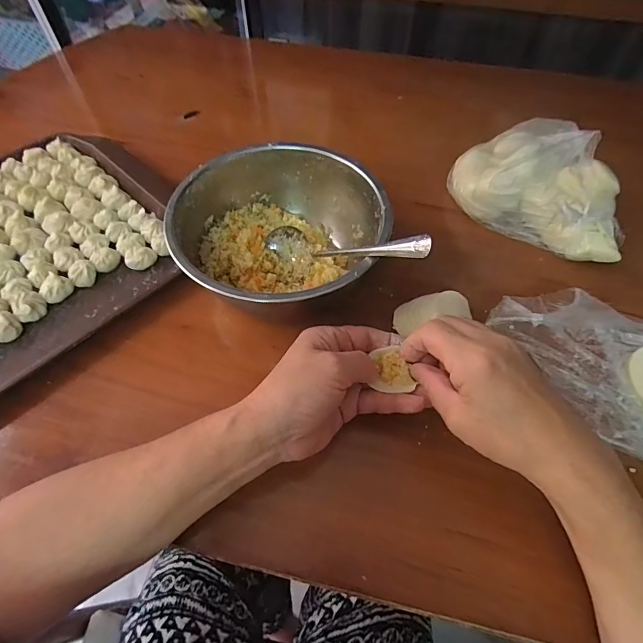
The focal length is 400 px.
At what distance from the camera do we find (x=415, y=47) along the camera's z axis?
75.0cm

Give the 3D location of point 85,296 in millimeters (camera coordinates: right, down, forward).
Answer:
(-228, -24, 390)

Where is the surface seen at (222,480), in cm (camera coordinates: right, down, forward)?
(-6.4, 10.3, 26.2)

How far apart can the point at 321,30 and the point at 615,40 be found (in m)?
0.507

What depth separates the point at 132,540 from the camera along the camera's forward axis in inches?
9.75

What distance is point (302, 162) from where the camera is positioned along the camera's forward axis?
0.410 meters

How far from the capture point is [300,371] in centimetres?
26.7

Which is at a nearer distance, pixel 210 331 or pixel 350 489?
pixel 350 489

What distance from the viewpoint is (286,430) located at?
0.855 ft

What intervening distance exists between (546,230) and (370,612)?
19.52 inches

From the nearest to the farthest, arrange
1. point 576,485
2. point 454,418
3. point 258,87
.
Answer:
point 576,485, point 454,418, point 258,87

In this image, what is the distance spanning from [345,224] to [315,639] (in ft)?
1.629

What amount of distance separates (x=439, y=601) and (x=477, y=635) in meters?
0.866

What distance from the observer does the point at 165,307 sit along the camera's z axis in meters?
0.390

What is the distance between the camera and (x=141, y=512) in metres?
0.245

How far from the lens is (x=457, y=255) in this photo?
1.460 feet

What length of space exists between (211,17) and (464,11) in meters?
0.572

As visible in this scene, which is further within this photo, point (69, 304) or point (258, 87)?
point (258, 87)

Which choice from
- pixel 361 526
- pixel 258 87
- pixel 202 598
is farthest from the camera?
pixel 258 87

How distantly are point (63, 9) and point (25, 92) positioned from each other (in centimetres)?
38.5

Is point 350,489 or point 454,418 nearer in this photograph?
point 454,418

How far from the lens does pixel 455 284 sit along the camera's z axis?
41.9cm

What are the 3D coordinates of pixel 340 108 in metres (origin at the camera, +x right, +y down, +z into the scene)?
(0.040, -0.455, 0.862)
